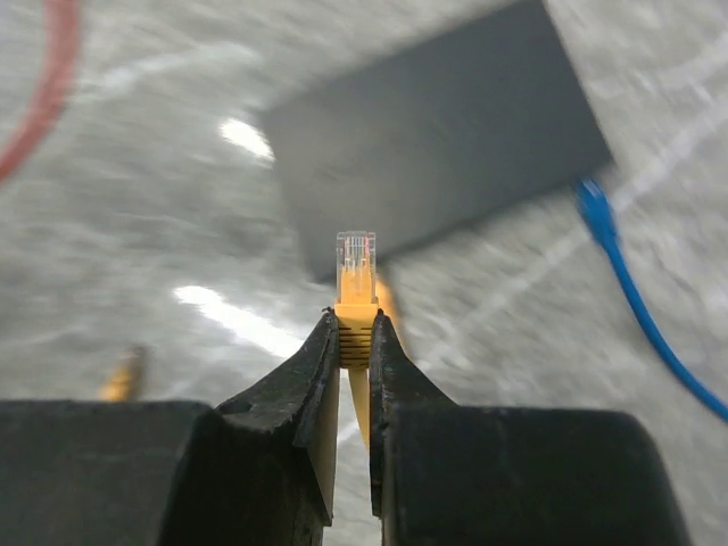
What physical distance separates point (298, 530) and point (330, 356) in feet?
0.14

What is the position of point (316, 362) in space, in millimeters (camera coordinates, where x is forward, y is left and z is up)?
(99, 12, -20)

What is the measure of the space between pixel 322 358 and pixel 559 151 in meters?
0.17

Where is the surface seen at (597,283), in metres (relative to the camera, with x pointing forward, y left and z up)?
(0.232, -0.118, -0.007)

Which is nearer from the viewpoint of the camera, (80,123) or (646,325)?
(646,325)

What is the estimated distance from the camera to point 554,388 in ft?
0.77

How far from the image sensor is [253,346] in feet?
0.85

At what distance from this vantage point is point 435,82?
22.4 centimetres

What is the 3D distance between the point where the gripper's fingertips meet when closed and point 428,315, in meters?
0.10

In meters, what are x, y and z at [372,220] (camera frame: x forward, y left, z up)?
(0.228, 0.000, 0.026)

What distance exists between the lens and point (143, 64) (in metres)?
0.28

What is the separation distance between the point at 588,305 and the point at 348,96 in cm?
16.6

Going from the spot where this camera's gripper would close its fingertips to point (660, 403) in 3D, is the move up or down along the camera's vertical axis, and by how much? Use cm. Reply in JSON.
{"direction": "down", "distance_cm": 4.9}

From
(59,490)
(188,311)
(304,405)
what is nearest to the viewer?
(59,490)

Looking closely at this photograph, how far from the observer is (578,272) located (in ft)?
0.77

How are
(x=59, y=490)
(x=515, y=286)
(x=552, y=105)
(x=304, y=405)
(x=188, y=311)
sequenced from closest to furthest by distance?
(x=59, y=490)
(x=304, y=405)
(x=552, y=105)
(x=515, y=286)
(x=188, y=311)

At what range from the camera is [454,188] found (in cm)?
22.1

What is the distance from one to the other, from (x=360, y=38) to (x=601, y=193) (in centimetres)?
15.9

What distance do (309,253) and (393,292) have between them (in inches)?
1.99

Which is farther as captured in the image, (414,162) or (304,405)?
(414,162)

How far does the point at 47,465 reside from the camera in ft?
0.10

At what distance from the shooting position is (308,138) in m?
0.23

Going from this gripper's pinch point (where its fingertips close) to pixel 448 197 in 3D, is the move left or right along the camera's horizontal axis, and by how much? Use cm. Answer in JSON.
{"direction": "right", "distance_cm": 4.3}

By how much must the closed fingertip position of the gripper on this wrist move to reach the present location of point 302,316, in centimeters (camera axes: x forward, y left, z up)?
(10.6, 3.5, -0.8)

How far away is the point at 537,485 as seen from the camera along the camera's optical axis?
0.100ft

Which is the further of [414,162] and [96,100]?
[96,100]

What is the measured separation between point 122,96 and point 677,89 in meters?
0.32
